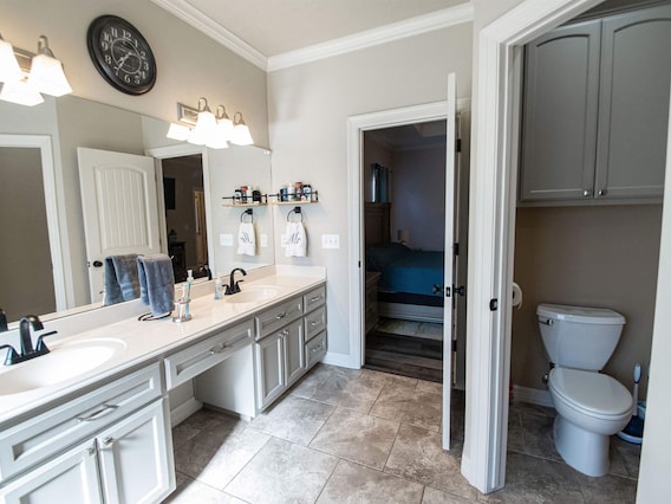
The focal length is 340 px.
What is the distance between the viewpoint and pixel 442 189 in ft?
18.4

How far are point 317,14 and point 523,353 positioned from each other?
8.91 ft

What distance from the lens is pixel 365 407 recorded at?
7.88 feet

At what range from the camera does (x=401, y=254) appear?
15.6ft

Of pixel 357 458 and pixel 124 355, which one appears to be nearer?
pixel 124 355

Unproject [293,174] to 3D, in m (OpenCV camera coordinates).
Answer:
(-0.37, -0.68, 2.96)

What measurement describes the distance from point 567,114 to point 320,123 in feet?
5.53

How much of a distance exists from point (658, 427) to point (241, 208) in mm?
2607

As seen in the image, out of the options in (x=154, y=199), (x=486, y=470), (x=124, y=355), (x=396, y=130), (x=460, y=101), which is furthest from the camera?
(x=396, y=130)

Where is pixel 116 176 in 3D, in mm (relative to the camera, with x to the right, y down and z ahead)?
(-1204, -411, 1809)

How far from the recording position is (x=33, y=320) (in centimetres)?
136

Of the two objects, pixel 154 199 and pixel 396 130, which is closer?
pixel 154 199

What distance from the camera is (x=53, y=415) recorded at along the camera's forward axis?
1.07 m

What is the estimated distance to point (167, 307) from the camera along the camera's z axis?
1.82 m

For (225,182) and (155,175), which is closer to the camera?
(155,175)

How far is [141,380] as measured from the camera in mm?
1356

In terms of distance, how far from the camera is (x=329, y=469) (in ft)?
5.95

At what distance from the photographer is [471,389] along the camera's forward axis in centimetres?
168

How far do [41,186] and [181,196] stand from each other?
82 cm

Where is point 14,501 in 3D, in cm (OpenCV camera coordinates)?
(-98, 76, 99)

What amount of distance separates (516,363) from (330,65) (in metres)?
2.66

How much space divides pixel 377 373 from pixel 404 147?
407 centimetres

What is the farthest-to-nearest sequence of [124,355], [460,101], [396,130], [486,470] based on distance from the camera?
[396,130] → [460,101] → [486,470] → [124,355]
